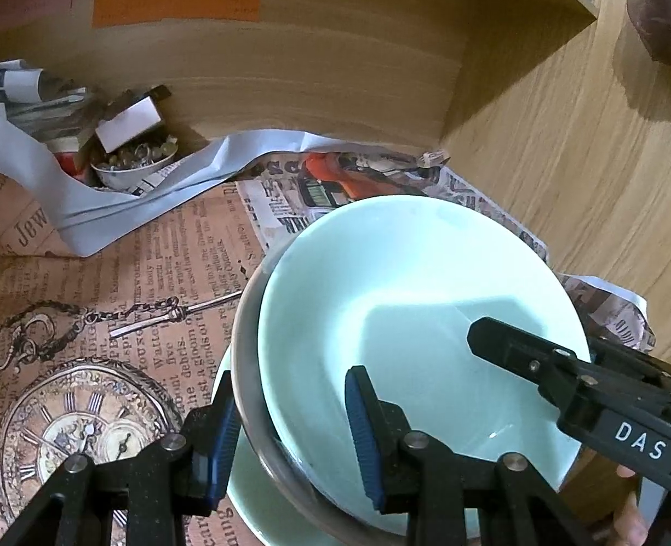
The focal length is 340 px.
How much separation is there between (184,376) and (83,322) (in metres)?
0.092

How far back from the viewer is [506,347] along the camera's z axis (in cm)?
13.3

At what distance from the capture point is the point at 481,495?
0.063 m

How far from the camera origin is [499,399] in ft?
0.478

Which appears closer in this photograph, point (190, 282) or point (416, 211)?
point (416, 211)

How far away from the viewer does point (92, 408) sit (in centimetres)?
14.7

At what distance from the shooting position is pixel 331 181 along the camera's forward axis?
0.436 metres

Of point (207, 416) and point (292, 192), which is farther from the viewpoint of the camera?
point (292, 192)

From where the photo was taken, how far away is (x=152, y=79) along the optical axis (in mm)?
321

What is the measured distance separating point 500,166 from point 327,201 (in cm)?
25.3

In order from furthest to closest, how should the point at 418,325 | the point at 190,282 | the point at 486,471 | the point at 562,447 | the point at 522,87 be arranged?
1. the point at 522,87
2. the point at 190,282
3. the point at 418,325
4. the point at 562,447
5. the point at 486,471

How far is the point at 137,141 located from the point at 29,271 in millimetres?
187

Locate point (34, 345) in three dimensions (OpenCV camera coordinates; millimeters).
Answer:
(-209, 49, 161)

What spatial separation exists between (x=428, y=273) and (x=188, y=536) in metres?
0.182

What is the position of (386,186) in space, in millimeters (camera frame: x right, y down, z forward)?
(74, -123, 464)

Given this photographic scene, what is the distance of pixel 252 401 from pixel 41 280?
0.821 feet

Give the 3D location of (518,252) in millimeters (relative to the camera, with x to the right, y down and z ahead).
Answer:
(95, -11, 154)

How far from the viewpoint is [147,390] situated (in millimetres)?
169

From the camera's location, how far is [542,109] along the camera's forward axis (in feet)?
1.079

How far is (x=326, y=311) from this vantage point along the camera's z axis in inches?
5.93

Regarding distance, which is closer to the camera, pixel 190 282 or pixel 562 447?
pixel 562 447

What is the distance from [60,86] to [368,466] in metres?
0.441

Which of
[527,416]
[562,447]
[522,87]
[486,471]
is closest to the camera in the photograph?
[486,471]
